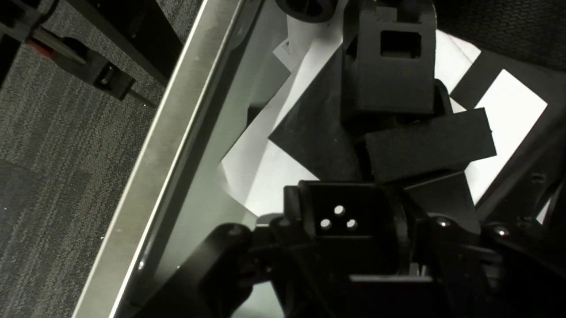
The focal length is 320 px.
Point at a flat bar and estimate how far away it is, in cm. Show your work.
Pixel: (431, 143)
Edge pixels: (370, 161), (491, 134)
Size in the image = sqrt((491 - 370)^2 + (161 - 134)^2) = 124 px
Actual size ≈ 7.6 cm
Depth = focal length * actual size / size in the image = 320 * 7.6 / 124 = 19.6 cm
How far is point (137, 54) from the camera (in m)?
0.516
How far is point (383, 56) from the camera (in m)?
0.189
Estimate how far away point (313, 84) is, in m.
0.224
